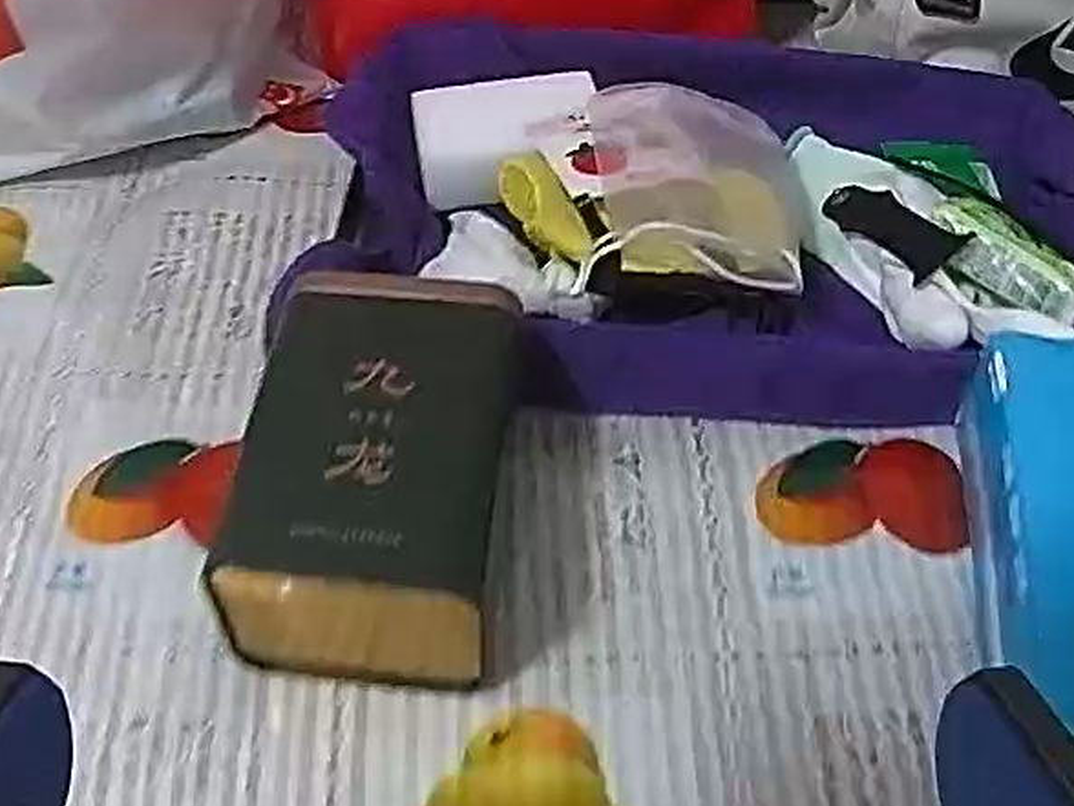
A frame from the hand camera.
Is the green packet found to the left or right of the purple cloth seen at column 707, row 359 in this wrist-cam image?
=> right
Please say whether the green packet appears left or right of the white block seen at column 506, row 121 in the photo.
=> right
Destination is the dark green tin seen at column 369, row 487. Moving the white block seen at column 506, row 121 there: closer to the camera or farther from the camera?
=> closer
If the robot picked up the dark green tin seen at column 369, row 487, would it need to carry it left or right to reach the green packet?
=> right
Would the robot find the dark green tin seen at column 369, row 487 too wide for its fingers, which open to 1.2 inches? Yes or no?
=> yes
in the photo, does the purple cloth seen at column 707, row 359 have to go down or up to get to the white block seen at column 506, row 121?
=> up
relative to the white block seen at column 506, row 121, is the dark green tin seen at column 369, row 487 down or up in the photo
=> down
